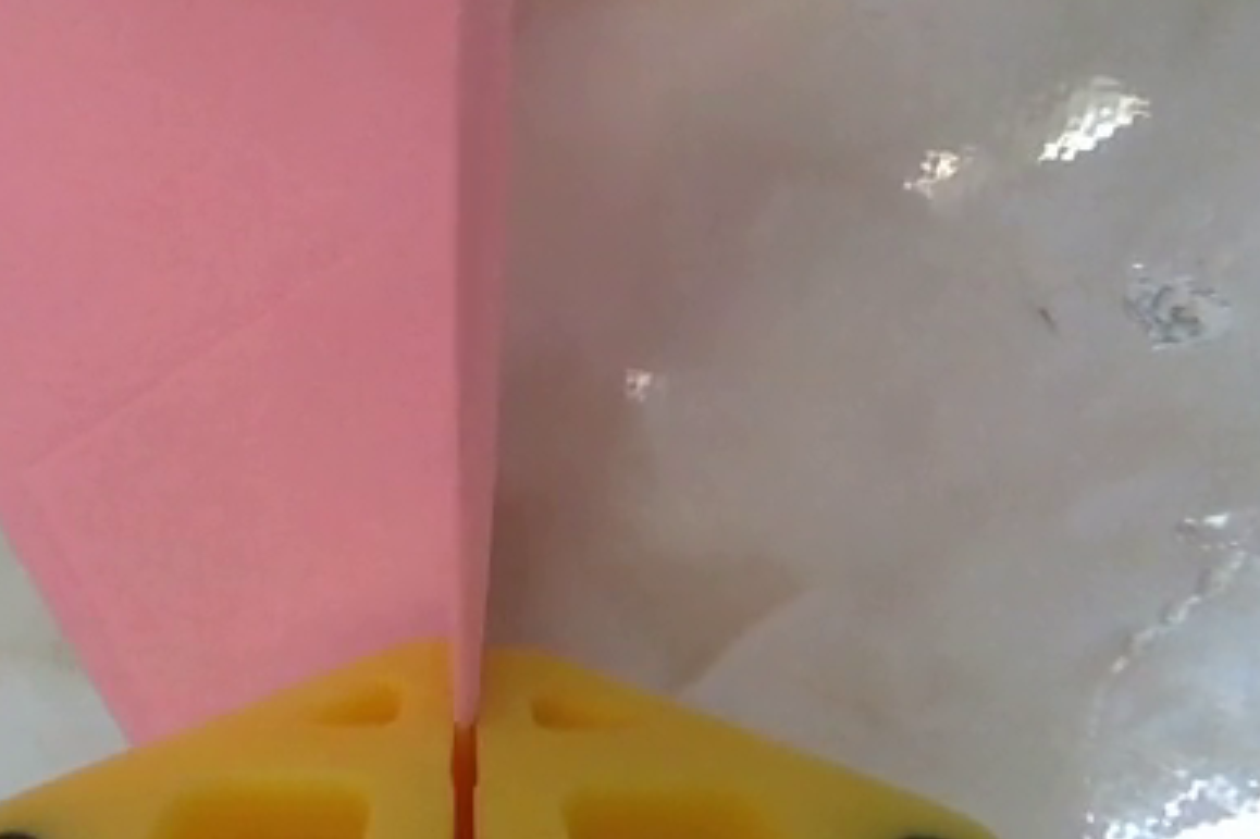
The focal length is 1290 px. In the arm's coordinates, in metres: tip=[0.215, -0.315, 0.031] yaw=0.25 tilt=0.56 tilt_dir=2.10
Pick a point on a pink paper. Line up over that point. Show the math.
Pink paper: at (128, 86)
Where the gripper would land: (510, 638)
Error right in the image ≈ -0.036 m
Error up in the image ≈ 0.050 m
Image right, in the arm's axes = (cos(yaw), sin(yaw)) = (cos(0.25), sin(0.25)) = (0.969, 0.247)
Image up, in the arm's axes = (-sin(yaw), cos(yaw)) = (-0.247, 0.969)
Move = error right × image right + error up × image up = -0.036 × (0.969, 0.247) + 0.050 × (-0.247, 0.969) = (-0.047, 0.040) m
Goal = tip + move = (0.215, -0.315) + (-0.047, 0.040) = (0.168, -0.275) m
Length of the move = √((-0.047)² + 0.040²) = 0.062 m
Lined up already (within 0.02 m)? 0.062 ≥ 0.02, so no
